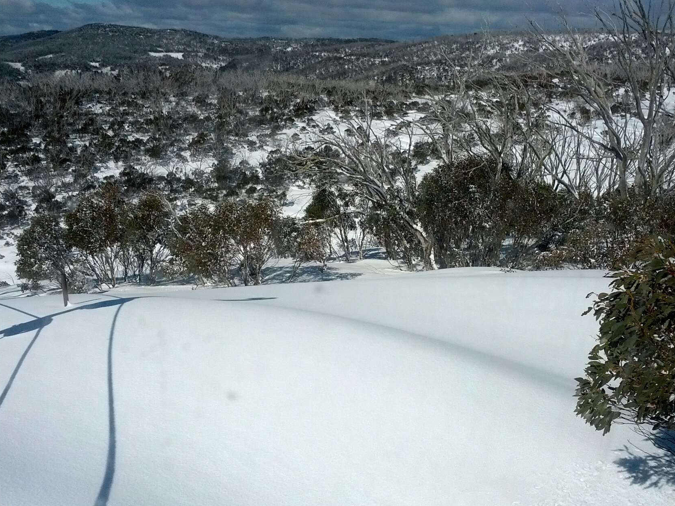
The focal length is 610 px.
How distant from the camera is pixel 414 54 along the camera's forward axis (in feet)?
209

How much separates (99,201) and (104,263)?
6.25 ft

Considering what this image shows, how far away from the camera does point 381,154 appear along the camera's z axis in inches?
664

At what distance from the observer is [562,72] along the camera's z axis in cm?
1909

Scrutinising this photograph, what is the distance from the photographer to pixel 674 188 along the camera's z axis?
613 inches

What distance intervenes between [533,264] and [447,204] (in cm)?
255

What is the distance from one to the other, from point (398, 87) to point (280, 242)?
28923mm

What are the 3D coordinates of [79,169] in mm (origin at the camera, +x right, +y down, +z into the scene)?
(-11367, -3656, 27643)

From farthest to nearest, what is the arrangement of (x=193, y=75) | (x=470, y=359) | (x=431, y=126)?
(x=193, y=75), (x=431, y=126), (x=470, y=359)

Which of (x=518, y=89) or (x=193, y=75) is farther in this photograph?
(x=193, y=75)

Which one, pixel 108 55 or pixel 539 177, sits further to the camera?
pixel 108 55

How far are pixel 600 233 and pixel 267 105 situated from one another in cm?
2687

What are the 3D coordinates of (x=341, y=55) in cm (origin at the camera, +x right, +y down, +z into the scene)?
(49, -2241, 7014)

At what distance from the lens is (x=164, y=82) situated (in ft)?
132

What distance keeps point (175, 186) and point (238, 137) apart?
664cm

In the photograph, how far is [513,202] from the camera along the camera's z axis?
14.1 m

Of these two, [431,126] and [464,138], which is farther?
[431,126]

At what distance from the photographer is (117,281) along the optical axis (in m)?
19.2

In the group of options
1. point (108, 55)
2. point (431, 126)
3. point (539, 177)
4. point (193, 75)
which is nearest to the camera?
point (539, 177)

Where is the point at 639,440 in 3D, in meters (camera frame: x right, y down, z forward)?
(2.62, 1.63, 5.19)

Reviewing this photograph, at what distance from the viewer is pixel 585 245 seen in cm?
1273

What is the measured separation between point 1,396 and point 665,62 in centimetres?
1606

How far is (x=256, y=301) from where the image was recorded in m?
10.1
